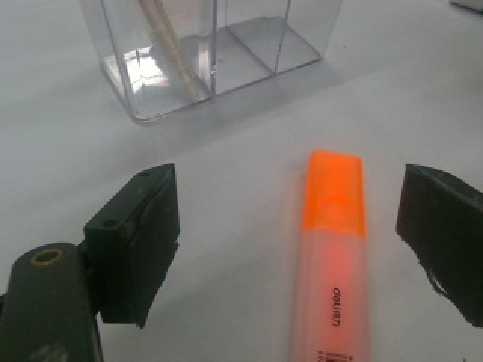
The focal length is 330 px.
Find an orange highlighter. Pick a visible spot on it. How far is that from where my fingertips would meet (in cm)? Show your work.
Where the fingertips would meet: at (284, 186), depth: about 11.2 cm
Orange highlighter: at (331, 255), depth: about 11.6 cm
Ahead = object depth - fingertip depth = 11.6 - 11.2 = 0.4 cm
Right of the fingertips: about 1.7 cm
Down from the fingertips: about 2.4 cm
Total distance = sqrt(ahead^2 + right^2 + down^2) = sqrt(0.4^2 + 1.7^2 + 2.4^2) = 3.0 cm
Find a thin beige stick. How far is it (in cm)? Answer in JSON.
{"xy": [168, 49], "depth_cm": 13.9}
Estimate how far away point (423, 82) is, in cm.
21.0
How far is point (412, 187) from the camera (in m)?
0.09
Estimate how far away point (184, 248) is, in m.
0.13
